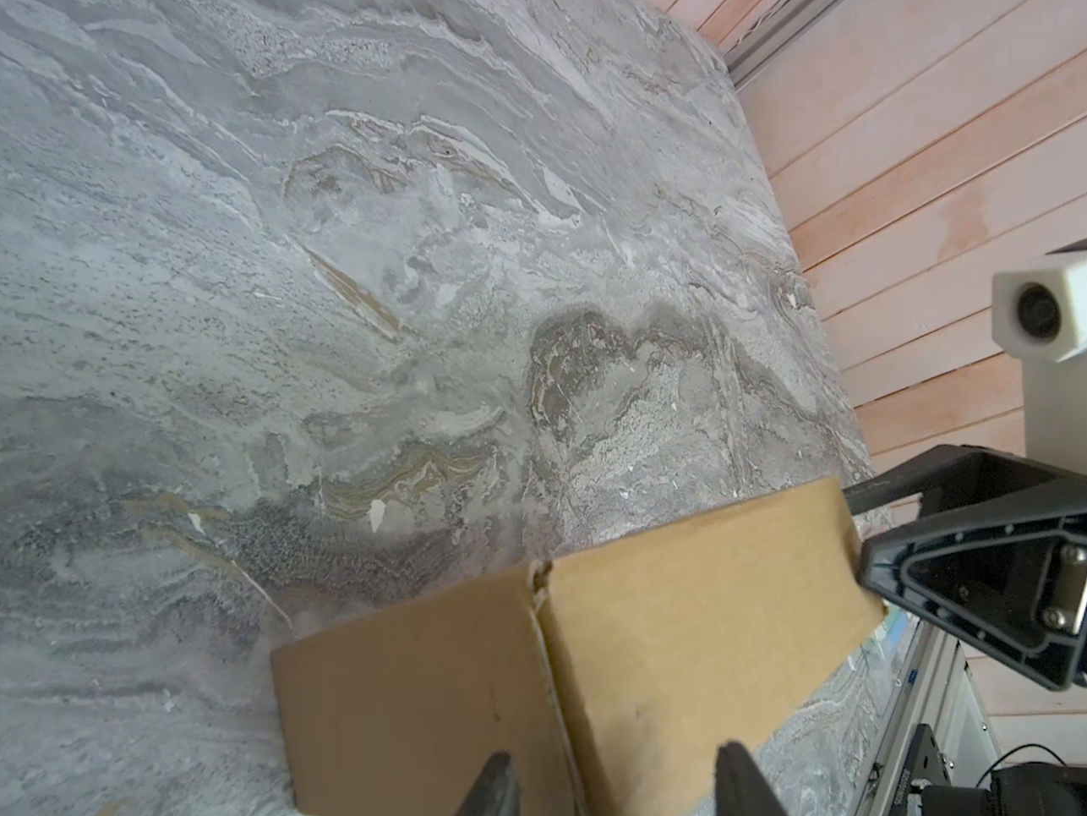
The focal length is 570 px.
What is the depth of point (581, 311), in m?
0.37
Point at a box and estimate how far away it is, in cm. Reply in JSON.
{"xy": [613, 658], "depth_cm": 10.6}
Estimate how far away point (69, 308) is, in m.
0.18
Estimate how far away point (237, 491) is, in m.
0.20
